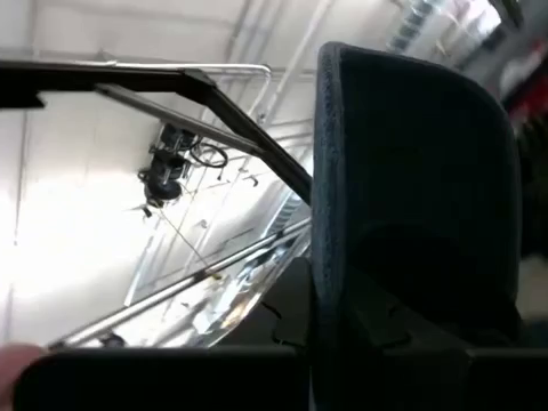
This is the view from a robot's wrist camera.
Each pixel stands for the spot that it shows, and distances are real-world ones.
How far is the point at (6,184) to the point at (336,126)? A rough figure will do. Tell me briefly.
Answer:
Straight-line distance, the point at (6,184) to the point at (336,126): 9ft.
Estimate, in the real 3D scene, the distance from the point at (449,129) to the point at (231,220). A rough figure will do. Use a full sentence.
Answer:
Measured in 3D, the distance from the point at (449,129) to the point at (231,220) is 14ft.
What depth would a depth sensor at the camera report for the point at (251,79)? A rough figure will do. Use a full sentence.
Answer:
The picture puts the point at (251,79) at a depth of 10ft.
